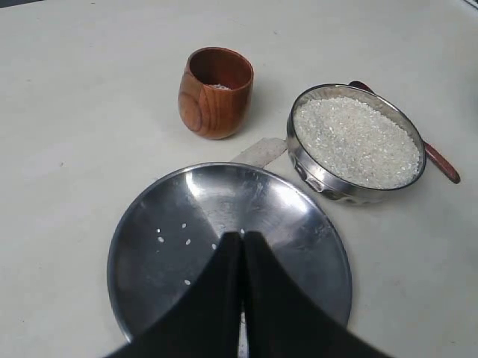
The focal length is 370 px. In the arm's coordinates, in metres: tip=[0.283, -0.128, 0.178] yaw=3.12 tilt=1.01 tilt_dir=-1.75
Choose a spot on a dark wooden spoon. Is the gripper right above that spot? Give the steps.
Dark wooden spoon: at (435, 156)
Where the gripper would land: (174, 355)
Gap right in the picture ≈ 0.288 m
Gap up in the picture ≈ 0.225 m
Picture right, in the arm's axes = (cos(yaw), sin(yaw)) = (cos(3.12), sin(3.12)) = (-1.000, 0.022)
Picture up, in the arm's axes = (-sin(yaw), cos(yaw)) = (-0.022, -1.000)
Move = gap right × picture right + gap up × picture up = 0.288 × (-1.000, 0.022) + 0.225 × (-0.022, -1.000) = (-0.293, -0.219) m
New position = tip + move = (0.283, -0.128) + (-0.293, -0.219) = (-0.010, -0.347) m
Distance to move = √((-0.293)² + (-0.219)²) = 0.366 m
Lined up (within 0.02 m)? 0.366 ≥ 0.02, so no
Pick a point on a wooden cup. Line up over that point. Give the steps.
Wooden cup: at (213, 112)
Where the gripper would land: (174, 355)
Gap right in the picture ≈ 0.011 m
Gap up in the picture ≈ 0.203 m
Picture right, in the arm's axes = (cos(yaw), sin(yaw)) = (cos(3.12), sin(3.12)) = (-1.000, 0.022)
Picture up, in the arm's axes = (-sin(yaw), cos(yaw)) = (-0.022, -1.000)
Move = gap right × picture right + gap up × picture up = 0.011 × (-1.000, 0.022) + 0.203 × (-0.022, -1.000) = (-0.015, -0.203) m
New position = tip + move = (0.283, -0.128) + (-0.015, -0.203) = (0.268, -0.331) m
Distance to move = √((-0.015)² + (-0.203)²) = 0.204 m
Already lined up (within 0.02 m)? 0.204 ≥ 0.02, so no
